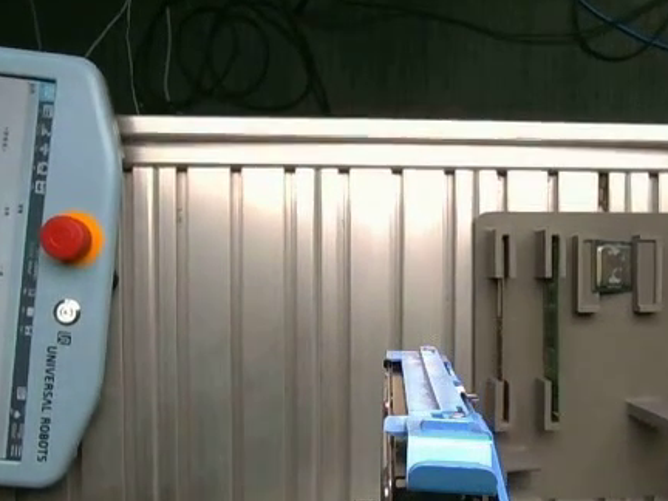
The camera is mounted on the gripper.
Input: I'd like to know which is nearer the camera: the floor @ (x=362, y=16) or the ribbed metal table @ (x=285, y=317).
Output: The ribbed metal table.
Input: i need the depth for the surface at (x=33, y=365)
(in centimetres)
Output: Approximately 42.6 cm.
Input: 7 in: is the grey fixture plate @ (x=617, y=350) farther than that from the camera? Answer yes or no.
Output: Yes.
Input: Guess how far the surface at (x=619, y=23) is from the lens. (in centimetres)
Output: Approximately 124.5 cm.
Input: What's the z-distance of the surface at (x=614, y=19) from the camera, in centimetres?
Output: Approximately 124.6 cm.
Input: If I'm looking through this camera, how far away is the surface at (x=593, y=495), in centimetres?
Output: Approximately 43.4 cm.
